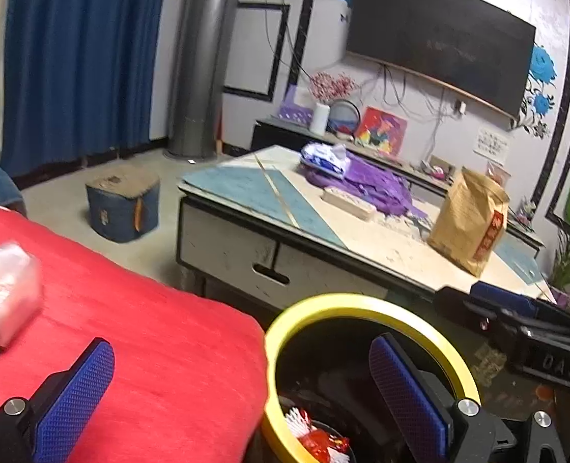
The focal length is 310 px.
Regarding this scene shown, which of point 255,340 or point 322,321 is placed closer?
point 255,340

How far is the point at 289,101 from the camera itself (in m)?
2.146

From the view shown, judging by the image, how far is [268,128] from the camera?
1.883 m

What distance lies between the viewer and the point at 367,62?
6.127 ft

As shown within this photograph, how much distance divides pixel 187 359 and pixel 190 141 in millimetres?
2268

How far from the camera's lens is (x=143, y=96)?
6.205 feet

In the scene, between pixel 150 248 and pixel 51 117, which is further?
pixel 51 117

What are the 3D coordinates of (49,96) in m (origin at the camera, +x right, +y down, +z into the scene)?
(-1.272, -0.804, 1.272)

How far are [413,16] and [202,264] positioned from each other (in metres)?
1.975

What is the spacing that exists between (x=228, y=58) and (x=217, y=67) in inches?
9.87

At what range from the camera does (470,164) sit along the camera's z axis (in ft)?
5.965

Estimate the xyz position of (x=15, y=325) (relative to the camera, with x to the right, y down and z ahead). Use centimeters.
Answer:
(-17.3, 5.8, 14.0)

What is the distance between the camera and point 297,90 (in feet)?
6.948

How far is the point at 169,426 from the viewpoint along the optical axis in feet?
0.455

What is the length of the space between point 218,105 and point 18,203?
5.949 feet

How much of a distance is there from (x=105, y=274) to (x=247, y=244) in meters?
0.579

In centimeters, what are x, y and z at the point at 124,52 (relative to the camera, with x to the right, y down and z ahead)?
(-99.0, -121.8, 162.1)

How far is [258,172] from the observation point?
1007 mm

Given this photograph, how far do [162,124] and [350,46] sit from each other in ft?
5.044

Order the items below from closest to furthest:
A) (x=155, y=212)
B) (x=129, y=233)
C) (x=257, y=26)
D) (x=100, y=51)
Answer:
1. (x=129, y=233)
2. (x=155, y=212)
3. (x=100, y=51)
4. (x=257, y=26)

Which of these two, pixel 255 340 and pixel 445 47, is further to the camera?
pixel 445 47

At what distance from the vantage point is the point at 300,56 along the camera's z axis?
2.038 meters

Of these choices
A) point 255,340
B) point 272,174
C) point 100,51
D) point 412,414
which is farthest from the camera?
point 100,51
